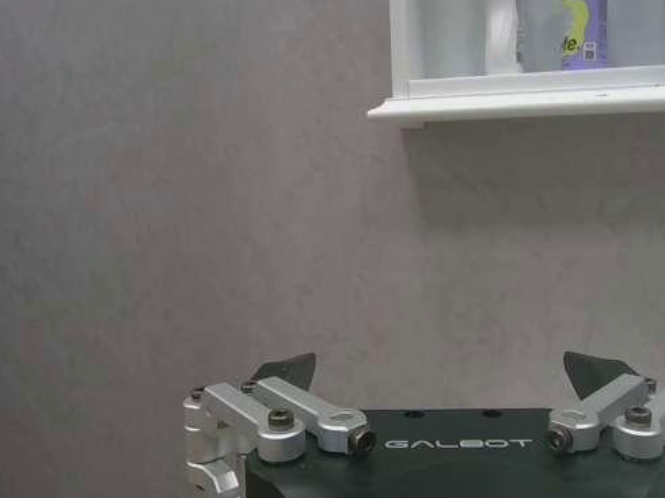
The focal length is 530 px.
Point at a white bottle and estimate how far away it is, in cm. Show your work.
Position in the image: (504, 7)
Edge pixels: (485, 4), (519, 3)
Size in pixels = sqrt((519 - 485)**2 + (4 - 3)**2) = 34 px
Real size ~ 3.5 cm
Depth = focal length * real size / size in pixels = 530 * 3.5 / 34 = 54.6 cm
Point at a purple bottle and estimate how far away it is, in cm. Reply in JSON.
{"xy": [585, 7], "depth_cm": 50.9}
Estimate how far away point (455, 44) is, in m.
0.621
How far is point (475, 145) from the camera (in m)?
0.630
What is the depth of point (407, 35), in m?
0.546
